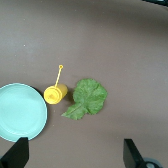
the green lettuce leaf at (87, 98) side relative to gripper (left/right): Right.
side shift to align with the yellow squeeze bottle at (54, 94): Left 7.1 cm.
fingertips to the green lettuce leaf at (87, 98) along approach axis: 38.3 cm.
fingertip approach offset of the yellow squeeze bottle at (54, 94): 24.9 cm.
vertical error from the gripper's centerline to the yellow squeeze bottle at (54, 94), wrist view: Up 0.4 cm.
